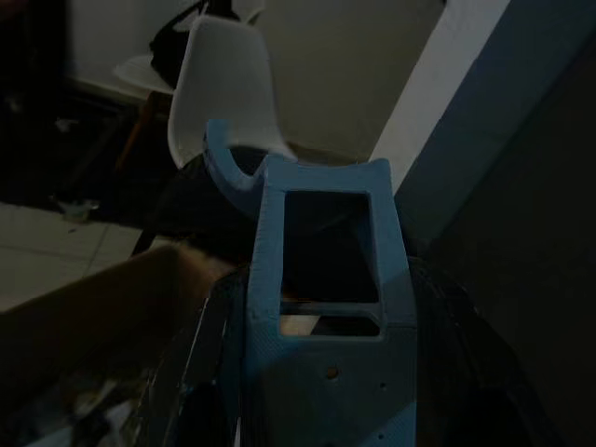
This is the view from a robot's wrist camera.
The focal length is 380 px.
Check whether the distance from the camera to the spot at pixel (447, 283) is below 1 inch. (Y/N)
N
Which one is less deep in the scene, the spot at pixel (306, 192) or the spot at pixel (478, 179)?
Of the spot at pixel (306, 192) and the spot at pixel (478, 179), the camera is closer to the spot at pixel (306, 192).
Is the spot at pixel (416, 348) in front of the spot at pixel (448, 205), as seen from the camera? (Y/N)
Y
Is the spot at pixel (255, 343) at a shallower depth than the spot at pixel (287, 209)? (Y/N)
Y
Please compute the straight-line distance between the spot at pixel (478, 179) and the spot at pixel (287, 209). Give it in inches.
A string stretched from the spot at pixel (478, 179) to the spot at pixel (287, 209) would measure 22.6 inches.
